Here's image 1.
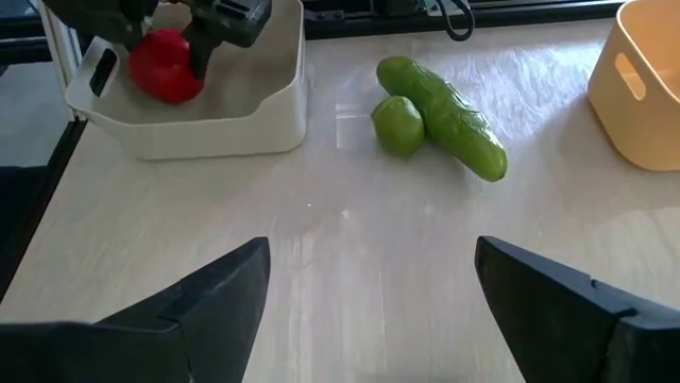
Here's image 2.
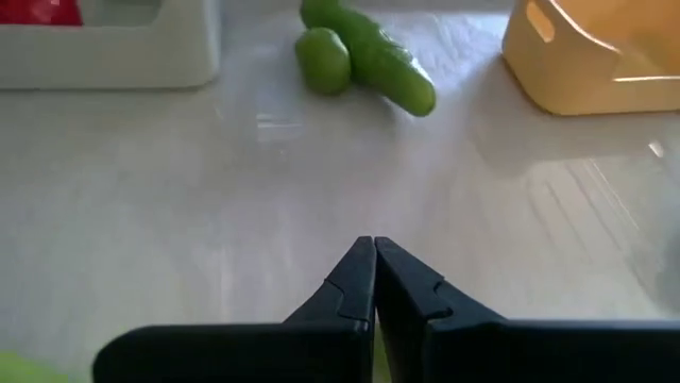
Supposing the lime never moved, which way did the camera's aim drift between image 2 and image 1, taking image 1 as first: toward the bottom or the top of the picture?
the bottom
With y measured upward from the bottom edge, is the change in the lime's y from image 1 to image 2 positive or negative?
positive
